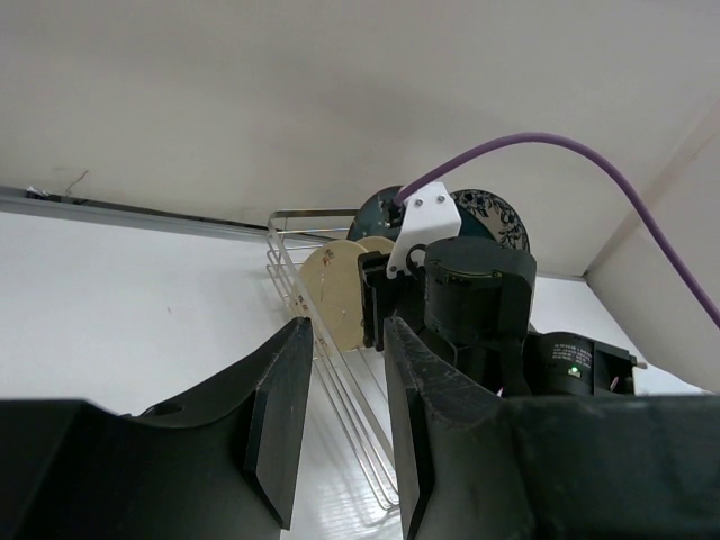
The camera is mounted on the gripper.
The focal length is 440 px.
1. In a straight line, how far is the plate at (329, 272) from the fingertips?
43.0 centimetres.
